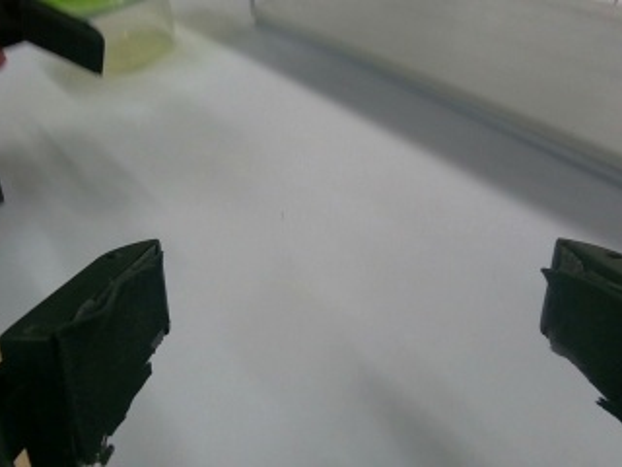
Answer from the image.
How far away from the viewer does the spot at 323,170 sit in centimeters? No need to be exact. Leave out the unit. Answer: 24
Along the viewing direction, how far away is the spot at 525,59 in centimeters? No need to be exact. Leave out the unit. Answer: 26
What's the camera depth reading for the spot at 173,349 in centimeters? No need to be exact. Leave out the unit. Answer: 18
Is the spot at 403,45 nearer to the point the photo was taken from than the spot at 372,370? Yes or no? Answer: No
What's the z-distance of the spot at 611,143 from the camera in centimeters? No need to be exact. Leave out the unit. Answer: 21
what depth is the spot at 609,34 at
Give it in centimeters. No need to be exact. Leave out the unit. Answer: 27
